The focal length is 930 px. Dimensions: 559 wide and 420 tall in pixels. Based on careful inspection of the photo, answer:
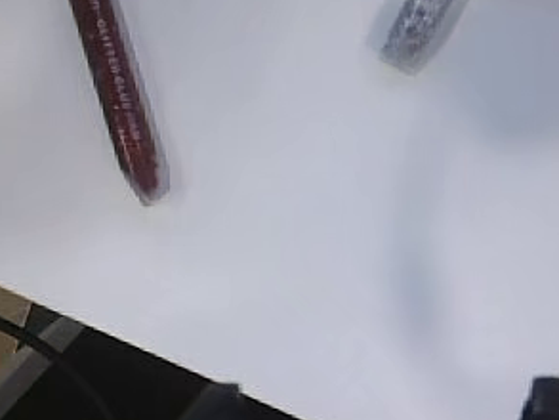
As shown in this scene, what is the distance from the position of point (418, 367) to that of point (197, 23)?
0.153 m

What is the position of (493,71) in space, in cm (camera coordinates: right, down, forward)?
(7.6, -5.0, 32.9)

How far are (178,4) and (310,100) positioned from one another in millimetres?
62

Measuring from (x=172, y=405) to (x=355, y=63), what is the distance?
301mm

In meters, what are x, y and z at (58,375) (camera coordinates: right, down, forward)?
(-0.150, 0.113, 0.667)

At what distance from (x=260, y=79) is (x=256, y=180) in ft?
0.124

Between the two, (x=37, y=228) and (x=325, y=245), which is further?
(x=37, y=228)

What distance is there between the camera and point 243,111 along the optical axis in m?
0.356

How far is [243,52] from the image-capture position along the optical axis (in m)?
0.354

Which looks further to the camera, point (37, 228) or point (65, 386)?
point (65, 386)

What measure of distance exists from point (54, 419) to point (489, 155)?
409mm

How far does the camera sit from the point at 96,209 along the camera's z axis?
0.375m

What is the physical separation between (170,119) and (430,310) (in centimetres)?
12.2

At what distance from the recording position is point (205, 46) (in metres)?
0.358

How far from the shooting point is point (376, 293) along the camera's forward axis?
345 mm

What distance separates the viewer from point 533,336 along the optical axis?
0.329m

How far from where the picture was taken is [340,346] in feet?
1.148

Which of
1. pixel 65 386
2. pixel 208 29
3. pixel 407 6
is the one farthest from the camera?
pixel 65 386

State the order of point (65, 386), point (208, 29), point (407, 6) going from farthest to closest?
point (65, 386), point (208, 29), point (407, 6)

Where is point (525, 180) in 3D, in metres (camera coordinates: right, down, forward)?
(0.088, -0.011, 0.327)

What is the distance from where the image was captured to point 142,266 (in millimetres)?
370

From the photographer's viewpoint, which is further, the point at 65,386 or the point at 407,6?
the point at 65,386

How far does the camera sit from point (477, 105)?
331mm
